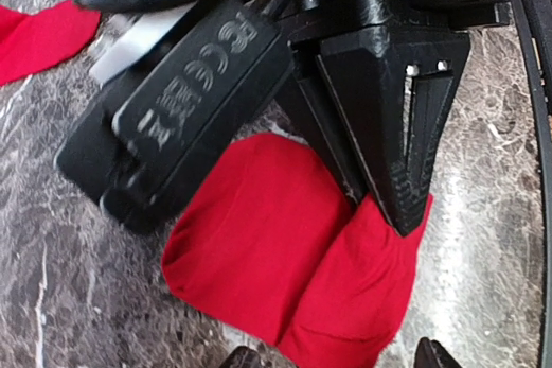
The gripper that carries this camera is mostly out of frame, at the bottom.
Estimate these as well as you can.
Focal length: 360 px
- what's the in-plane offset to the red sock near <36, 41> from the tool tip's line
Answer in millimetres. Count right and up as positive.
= [-229, 90]
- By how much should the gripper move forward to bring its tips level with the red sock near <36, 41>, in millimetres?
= 166
